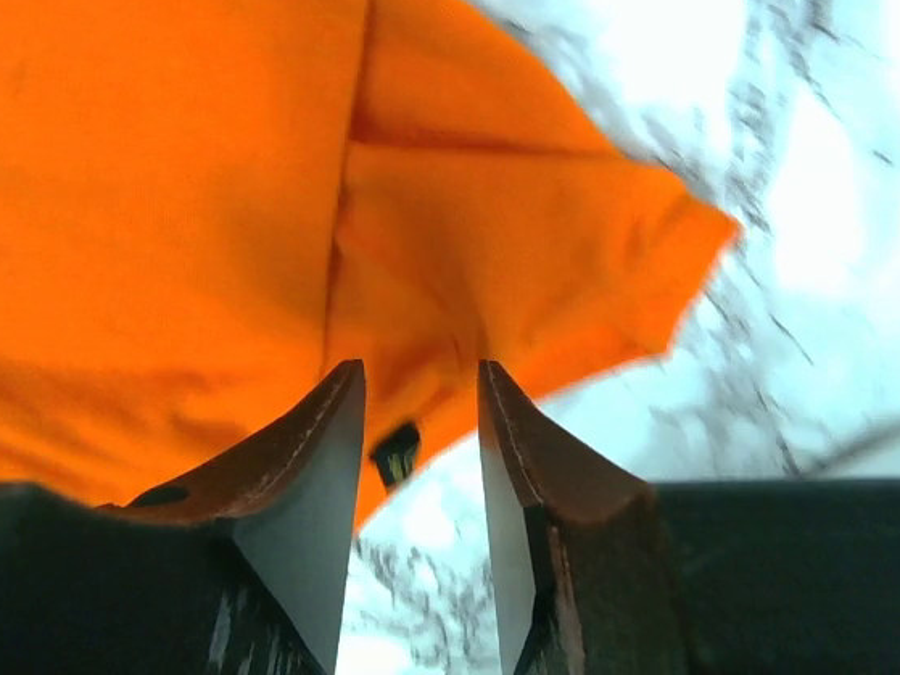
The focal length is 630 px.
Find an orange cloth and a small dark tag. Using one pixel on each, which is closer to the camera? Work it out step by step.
Orange cloth: at (239, 158), depth: about 13.7 cm
Small dark tag: at (396, 453), depth: about 18.1 cm
Compare the depths: 13.7 < 18.1
Answer: orange cloth
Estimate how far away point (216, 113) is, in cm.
13.2
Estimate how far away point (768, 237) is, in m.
0.173
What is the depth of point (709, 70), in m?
0.146
